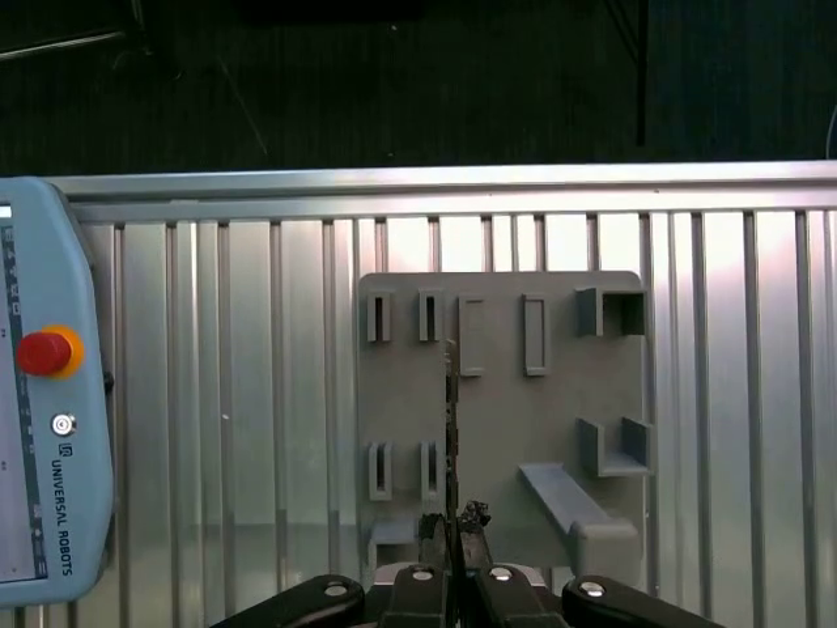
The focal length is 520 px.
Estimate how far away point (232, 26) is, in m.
1.183
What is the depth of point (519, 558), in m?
0.380
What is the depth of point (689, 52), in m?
1.204
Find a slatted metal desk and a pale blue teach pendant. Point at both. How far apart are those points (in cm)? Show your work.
Slatted metal desk: pixel (263, 394), depth ~ 38.4 cm
Pale blue teach pendant: pixel (39, 446), depth ~ 34.9 cm
Difference in the image plane ~ 14.7 cm
Depth difference = 38.4 - 34.9 = 3.5 cm
Distance = sqrt(difference in the image plane**2 + depth difference**2) = sqrt(14.7**2 + 3.5**2) = 15.1 cm
